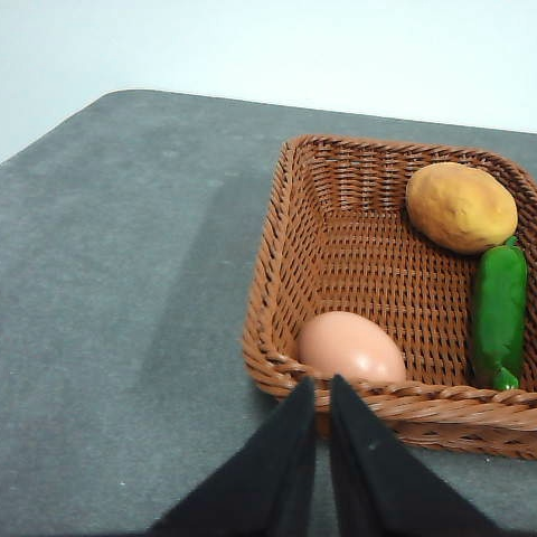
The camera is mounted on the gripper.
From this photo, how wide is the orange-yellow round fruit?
86 mm or so.
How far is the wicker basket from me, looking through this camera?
It's about 320 mm away.
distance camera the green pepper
Somewhere near 292 mm.
